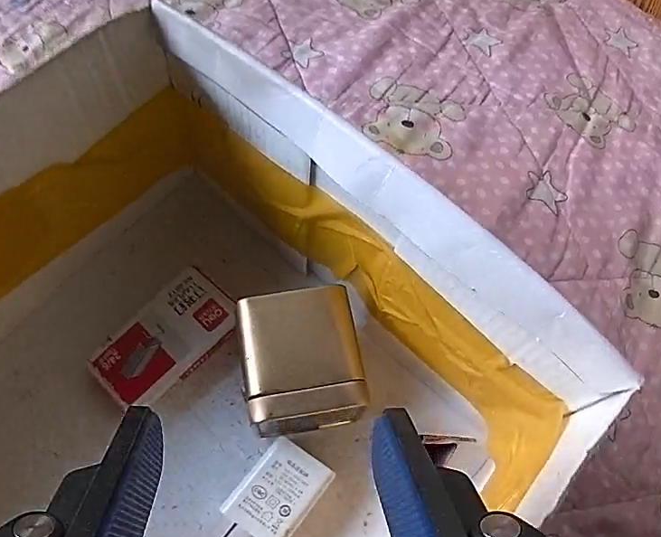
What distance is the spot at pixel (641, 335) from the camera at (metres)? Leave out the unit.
0.276
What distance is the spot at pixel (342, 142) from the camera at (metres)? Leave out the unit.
0.172
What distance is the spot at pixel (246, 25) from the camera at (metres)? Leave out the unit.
0.359
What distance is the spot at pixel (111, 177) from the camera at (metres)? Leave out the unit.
0.250
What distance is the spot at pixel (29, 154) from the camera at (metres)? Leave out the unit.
0.199
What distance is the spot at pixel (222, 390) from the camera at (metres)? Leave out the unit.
0.252
